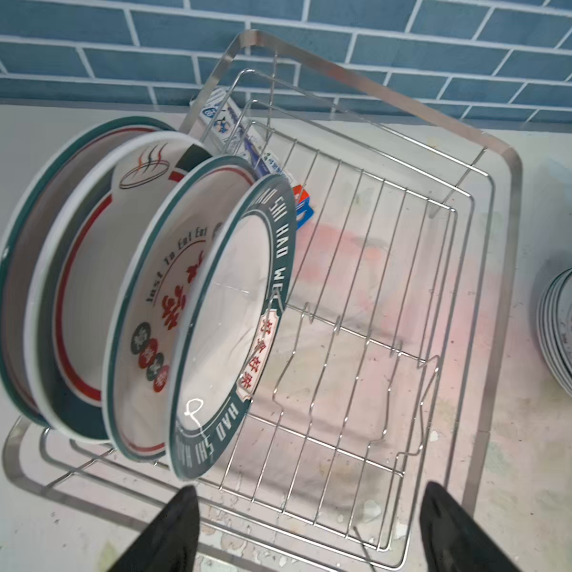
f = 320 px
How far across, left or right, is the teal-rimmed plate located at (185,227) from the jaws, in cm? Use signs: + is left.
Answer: +6
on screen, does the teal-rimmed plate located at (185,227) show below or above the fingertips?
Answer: above
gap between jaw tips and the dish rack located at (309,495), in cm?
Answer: 25
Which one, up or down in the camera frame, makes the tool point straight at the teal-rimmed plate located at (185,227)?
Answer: up
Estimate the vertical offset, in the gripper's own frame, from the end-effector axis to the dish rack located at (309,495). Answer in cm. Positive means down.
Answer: +20
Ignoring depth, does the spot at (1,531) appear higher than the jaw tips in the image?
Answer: no
